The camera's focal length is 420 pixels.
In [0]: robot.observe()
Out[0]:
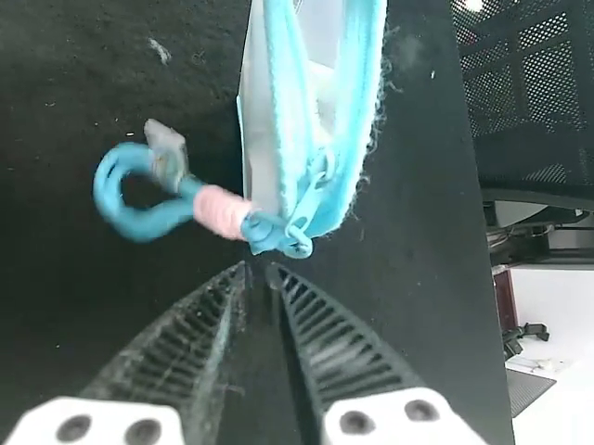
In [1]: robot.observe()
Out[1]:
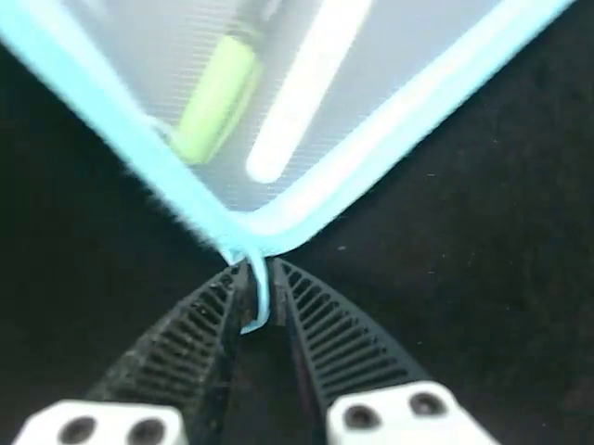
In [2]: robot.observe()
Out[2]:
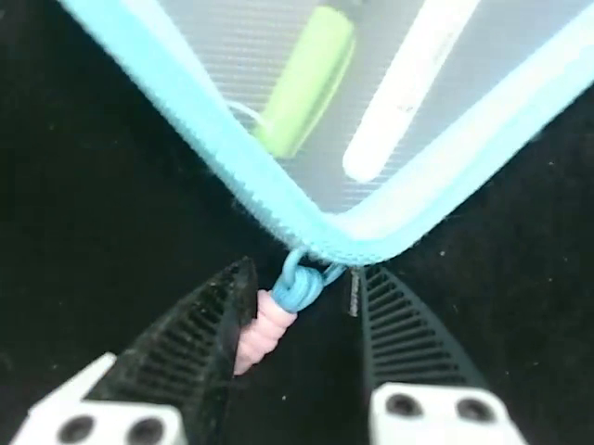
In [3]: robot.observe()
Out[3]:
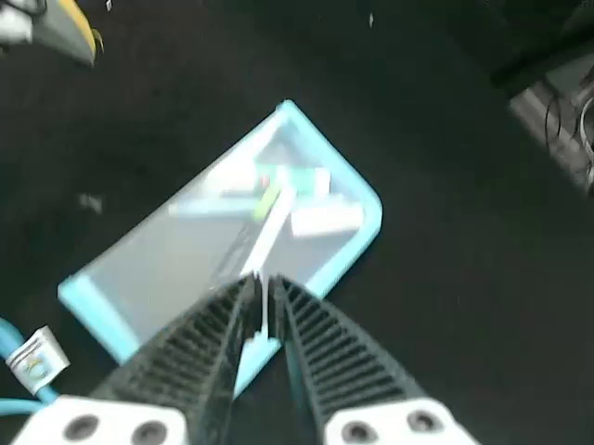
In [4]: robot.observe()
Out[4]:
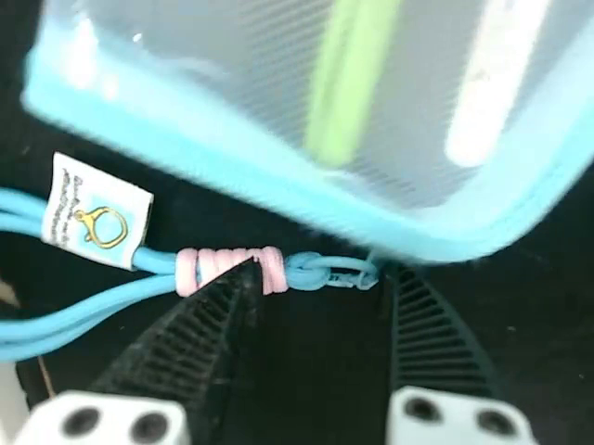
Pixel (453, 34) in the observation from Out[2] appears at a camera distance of 12.9 centimeters.
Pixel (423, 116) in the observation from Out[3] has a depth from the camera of 40.8 centimeters.
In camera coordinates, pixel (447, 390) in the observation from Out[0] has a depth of 42.1 centimeters.
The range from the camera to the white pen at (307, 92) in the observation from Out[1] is 14.0 centimeters.
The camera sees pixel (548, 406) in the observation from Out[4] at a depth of 14.0 centimeters.
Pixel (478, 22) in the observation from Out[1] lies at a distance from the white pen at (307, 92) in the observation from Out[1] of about 6.4 centimeters.
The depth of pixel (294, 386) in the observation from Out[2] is 13.6 centimeters.
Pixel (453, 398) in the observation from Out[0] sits 42.5 centimeters from the camera.
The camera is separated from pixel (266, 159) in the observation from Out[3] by 35.8 centimeters.
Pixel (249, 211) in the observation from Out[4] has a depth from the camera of 12.6 centimeters.
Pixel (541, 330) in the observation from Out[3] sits 37.8 centimeters from the camera.
